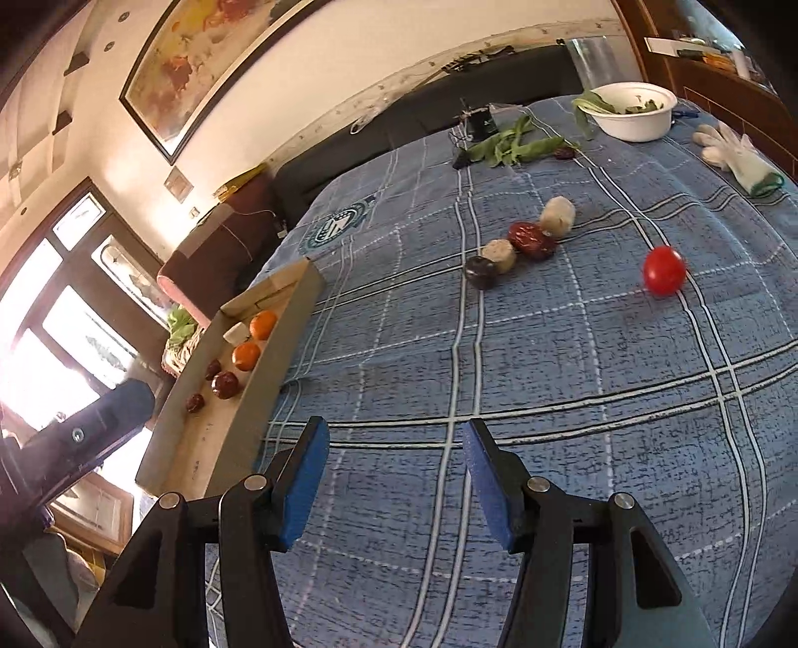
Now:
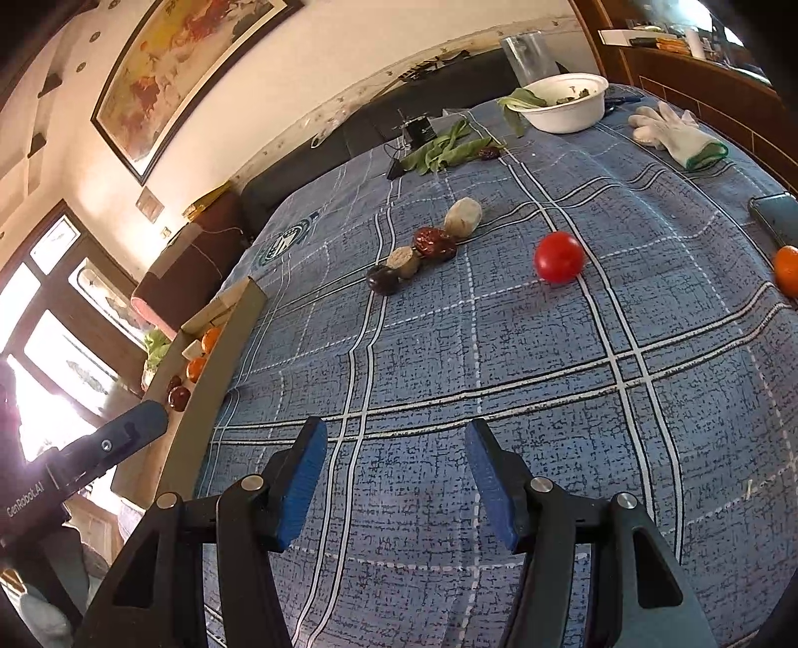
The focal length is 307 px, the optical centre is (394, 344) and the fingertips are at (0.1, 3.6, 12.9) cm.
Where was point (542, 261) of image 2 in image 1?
[651, 272]
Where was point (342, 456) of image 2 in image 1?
[454, 465]
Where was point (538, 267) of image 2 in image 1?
[647, 278]
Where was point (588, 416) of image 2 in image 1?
[698, 426]
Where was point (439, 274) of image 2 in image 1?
[539, 273]
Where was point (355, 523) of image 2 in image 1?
[473, 539]
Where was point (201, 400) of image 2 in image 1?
[258, 390]
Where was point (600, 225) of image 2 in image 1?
[687, 242]
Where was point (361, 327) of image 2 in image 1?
[457, 321]
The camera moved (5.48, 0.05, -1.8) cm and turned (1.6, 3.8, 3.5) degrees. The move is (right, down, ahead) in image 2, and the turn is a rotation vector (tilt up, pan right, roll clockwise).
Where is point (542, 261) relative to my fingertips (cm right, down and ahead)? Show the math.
Match in image 1: (651, 272)
Lens distortion: too large to triangulate
Depth: about 15.7 cm
Right of the camera: about 8.5 cm
Down from the camera: about -4.7 cm
Offset = (right, down, depth) - fingertips = (8.5, -4.7, 15.7) - (0.1, 3.6, 12.9) = (8.4, -8.3, 2.8) cm
Between the fingers? no
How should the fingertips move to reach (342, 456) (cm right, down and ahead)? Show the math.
Match in image 1: (454, 465)
Lens distortion: too large to triangulate
Depth: about 16.7 cm
Right of the camera: about -3.0 cm
Down from the camera: about 6.5 cm
Offset = (right, down, depth) - fingertips = (-3.0, 6.5, 16.7) - (0.1, 3.6, 12.9) = (-3.1, 2.9, 3.8) cm
Between the fingers? no
